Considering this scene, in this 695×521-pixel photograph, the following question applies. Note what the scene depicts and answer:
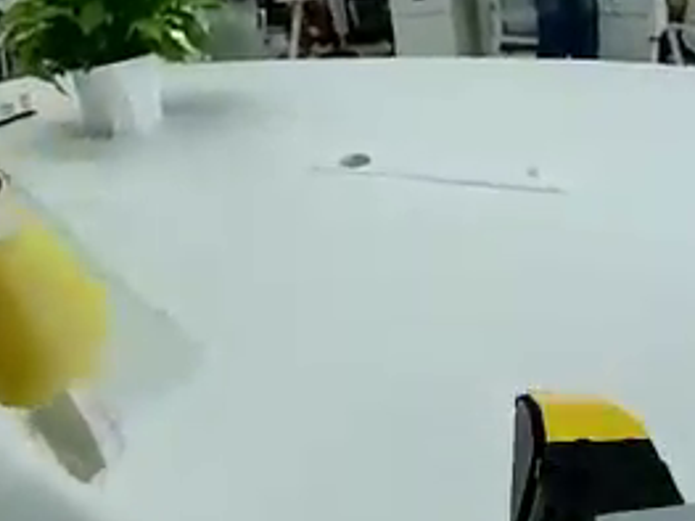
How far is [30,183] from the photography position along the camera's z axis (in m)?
0.696

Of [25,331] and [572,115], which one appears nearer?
[25,331]

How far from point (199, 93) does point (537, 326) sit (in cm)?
90.1

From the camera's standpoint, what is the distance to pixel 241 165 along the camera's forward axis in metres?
0.682

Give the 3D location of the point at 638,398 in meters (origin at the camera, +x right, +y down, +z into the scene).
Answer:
(0.179, 0.087, 0.297)

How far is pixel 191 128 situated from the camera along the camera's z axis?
2.807 ft

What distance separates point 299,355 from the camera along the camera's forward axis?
366 mm

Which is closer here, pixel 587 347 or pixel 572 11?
pixel 587 347

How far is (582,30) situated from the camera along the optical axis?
2.374 m

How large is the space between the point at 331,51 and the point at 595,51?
227.5cm

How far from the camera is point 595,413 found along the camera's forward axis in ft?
0.333

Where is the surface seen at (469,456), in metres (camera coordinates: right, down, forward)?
(0.070, 0.104, 0.283)

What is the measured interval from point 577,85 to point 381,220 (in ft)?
1.778

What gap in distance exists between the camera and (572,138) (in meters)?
0.650

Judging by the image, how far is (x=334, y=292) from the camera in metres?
0.428

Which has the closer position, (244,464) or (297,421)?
(244,464)

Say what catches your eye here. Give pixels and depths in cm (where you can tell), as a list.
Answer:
- potted plant [101,22]: 73.4 cm
- thin cable [461,173]
- yellow silicone block [22,313]: 17.7 cm
- white table [524,252]: 44.9 cm
- pale block [77,432]

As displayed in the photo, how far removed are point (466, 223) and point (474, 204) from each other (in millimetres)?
40
